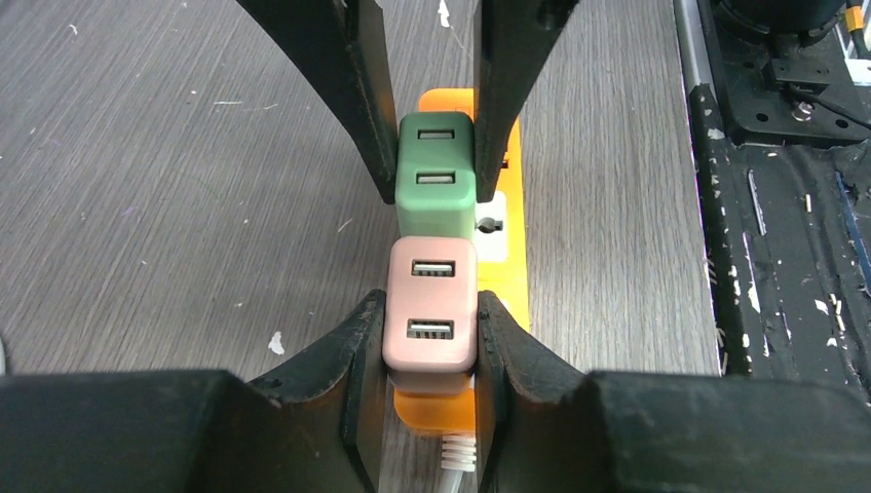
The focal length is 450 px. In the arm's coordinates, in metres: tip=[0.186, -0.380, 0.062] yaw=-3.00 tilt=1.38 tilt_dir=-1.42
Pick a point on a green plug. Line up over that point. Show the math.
Green plug: at (436, 189)
Going straight down, the gripper lands at: (427, 302)
Offset right in the picture ≈ 0.004 m
Offset up in the picture ≈ 0.026 m
Picture right, in the arm's axes = (cos(yaw), sin(yaw)) = (cos(-3.00), sin(-3.00)) = (-0.990, -0.141)
Picture up, in the arm's axes = (-sin(yaw), cos(yaw)) = (0.141, -0.990)
Move = offset right × picture right + offset up × picture up = 0.004 × (-0.990, -0.141) + 0.026 × (0.141, -0.990) = (0.000, -0.026) m
New position = tip + move = (0.186, -0.380) + (0.000, -0.026) = (0.186, -0.406) m
Distance to move = √(0.000² + (-0.026)²) = 0.026 m
Lined up before the move (within 0.02 m)? 0.026 ≥ 0.02, so no
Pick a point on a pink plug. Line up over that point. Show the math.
Pink plug: at (430, 298)
Going straight down, the gripper lands at: (427, 302)
Offset right in the picture ≈ 0.003 m
Offset up in the picture ≈ -0.009 m
Picture right, in the arm's axes = (cos(yaw), sin(yaw)) = (cos(-3.00), sin(-3.00)) = (-0.990, -0.141)
Picture up, in the arm's axes = (-sin(yaw), cos(yaw)) = (0.141, -0.990)
Move = offset right × picture right + offset up × picture up = 0.003 × (-0.990, -0.141) + (-0.009) × (0.141, -0.990) = (-0.004, 0.008) m
New position = tip + move = (0.186, -0.380) + (-0.004, 0.008) = (0.182, -0.372) m
Distance to move = √((-0.004)² + 0.008²) = 0.009 m
Lined up before the move (within 0.02 m)? 0.009 < 0.02, so yes
